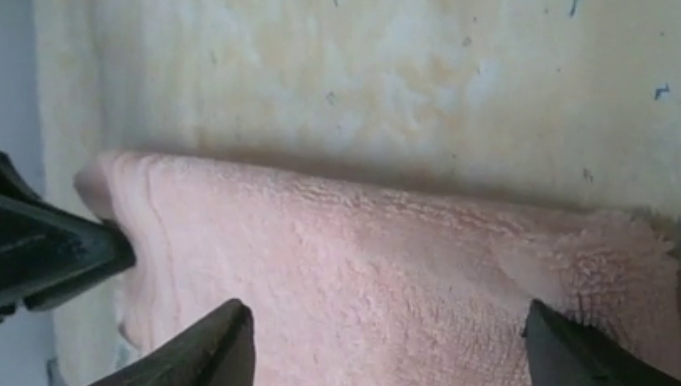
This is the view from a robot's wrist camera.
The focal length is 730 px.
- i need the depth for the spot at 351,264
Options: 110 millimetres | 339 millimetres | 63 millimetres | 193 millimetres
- 193 millimetres
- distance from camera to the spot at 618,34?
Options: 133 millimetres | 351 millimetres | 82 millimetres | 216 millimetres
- 133 millimetres
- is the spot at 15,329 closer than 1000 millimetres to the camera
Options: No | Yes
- Yes
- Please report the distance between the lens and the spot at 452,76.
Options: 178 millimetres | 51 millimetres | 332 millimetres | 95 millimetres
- 178 millimetres
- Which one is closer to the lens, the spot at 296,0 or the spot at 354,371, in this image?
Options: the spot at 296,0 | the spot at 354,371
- the spot at 354,371
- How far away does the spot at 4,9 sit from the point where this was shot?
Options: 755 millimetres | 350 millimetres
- 755 millimetres
